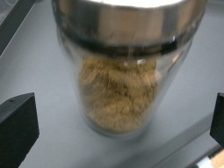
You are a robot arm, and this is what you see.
- lens-to-pixel x=37, y=91 distance: 11.6 inches.
- nearer of pixel x=188, y=85 and pixel x=81, y=135: Pixel x=81, y=135.
- farther from viewpoint pixel x=56, y=112 vs pixel x=202, y=47: Pixel x=202, y=47.
- pixel x=210, y=53 camera depth: 12.9 inches.
- camera range to pixel x=69, y=138: 10.0 inches.
- 3D dist pixel x=37, y=91 to pixel x=56, y=112: 2.1 inches.
- pixel x=202, y=47 ↔ pixel x=188, y=85 distance: 3.4 inches.
